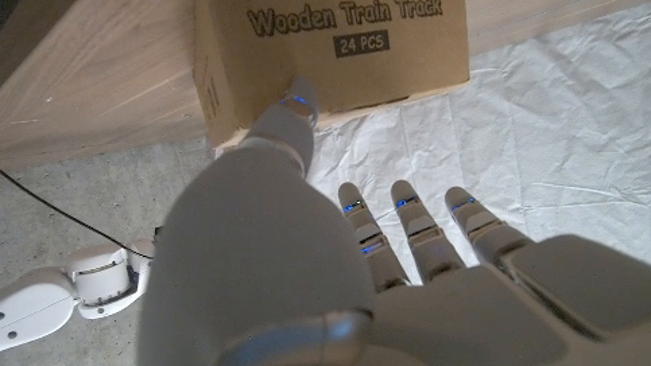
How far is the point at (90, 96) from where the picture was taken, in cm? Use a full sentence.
From the lens, the point at (90, 96) is about 27.8cm away.

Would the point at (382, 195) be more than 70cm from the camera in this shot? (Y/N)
Y

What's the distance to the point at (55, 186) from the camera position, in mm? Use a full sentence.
The point at (55, 186) is at a depth of 749mm.

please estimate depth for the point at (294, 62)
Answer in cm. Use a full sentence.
The point at (294, 62) appears at a camera distance of 12.6cm.

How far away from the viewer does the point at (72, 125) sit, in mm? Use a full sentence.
The depth of the point at (72, 125) is 384mm.

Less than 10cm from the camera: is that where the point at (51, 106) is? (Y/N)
N

